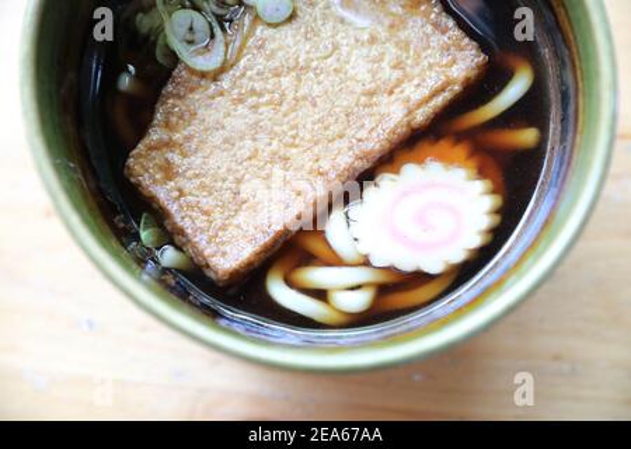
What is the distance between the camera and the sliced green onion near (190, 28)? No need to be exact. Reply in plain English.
The range from the camera to the sliced green onion near (190, 28) is 31 centimetres.
